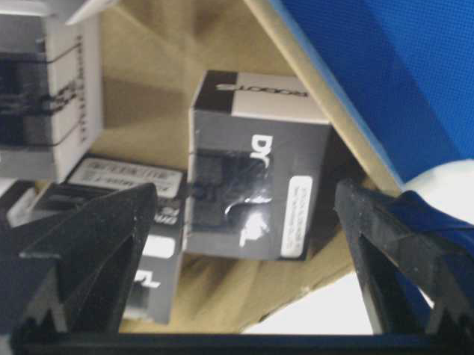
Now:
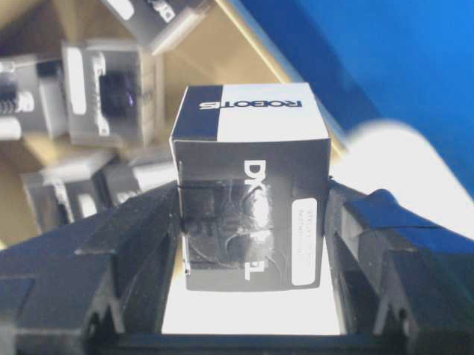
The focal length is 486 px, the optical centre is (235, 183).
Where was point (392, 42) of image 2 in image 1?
out of view
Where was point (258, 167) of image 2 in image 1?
moved
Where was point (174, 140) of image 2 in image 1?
moved
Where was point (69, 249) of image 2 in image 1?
on the gripper
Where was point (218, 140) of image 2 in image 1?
moved
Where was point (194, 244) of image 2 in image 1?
moved
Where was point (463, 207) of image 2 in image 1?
out of view
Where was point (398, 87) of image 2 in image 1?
out of view
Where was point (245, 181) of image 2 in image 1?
moved
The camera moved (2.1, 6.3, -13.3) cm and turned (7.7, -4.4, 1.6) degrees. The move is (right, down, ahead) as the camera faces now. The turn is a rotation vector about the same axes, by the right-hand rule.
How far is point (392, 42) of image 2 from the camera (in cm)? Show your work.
Match in image 1: out of view, so can't triangulate
Depth by eye ≈ 32.6 cm
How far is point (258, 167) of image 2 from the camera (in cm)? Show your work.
Match in image 1: it moved, so can't triangulate
Depth by eye ≈ 14.1 cm
